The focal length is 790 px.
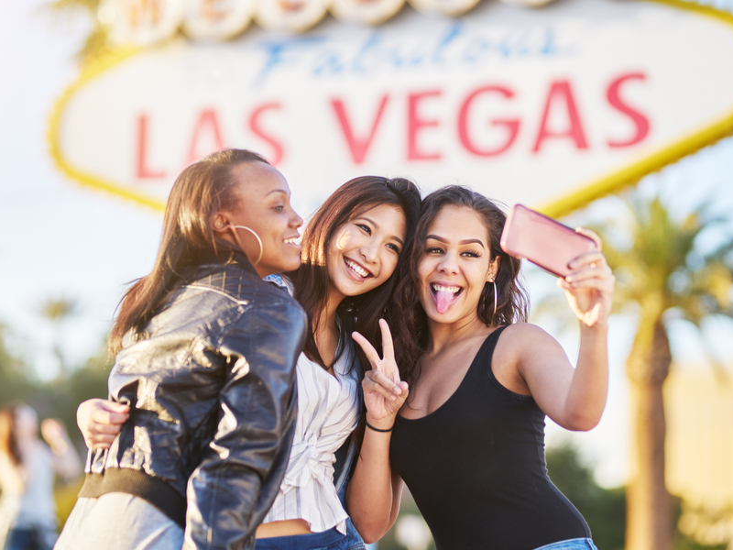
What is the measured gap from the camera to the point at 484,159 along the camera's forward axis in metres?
8.02

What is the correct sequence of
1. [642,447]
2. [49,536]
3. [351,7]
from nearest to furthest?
[49,536] → [351,7] → [642,447]

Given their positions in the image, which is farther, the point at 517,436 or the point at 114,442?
the point at 517,436

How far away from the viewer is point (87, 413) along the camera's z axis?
6.99 feet

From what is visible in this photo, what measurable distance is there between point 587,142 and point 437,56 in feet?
6.22

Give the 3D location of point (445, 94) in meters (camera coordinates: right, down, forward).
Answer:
(0.83, -1.88, 8.33)

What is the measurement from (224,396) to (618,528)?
2574 centimetres

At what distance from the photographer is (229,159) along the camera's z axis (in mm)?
2245

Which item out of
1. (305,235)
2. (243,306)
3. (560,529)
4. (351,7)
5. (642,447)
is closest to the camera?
(243,306)

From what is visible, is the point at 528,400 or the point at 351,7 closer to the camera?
the point at 528,400

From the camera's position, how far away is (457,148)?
8.20m

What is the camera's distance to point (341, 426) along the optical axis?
2682 millimetres

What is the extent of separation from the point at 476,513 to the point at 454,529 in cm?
10

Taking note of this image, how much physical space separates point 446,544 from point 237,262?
3.90ft

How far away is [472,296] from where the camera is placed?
2.85 metres

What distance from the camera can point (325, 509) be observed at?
2501 mm

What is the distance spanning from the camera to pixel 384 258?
2.91 meters

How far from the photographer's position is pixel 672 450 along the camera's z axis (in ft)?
260

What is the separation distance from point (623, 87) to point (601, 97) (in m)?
0.22

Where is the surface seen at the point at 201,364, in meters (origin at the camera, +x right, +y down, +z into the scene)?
(-0.40, 0.22, 1.92)

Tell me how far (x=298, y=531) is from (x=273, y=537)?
9 cm

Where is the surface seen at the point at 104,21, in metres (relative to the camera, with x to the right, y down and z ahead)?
(-3.28, -3.17, 9.82)

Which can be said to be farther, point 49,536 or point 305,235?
point 49,536
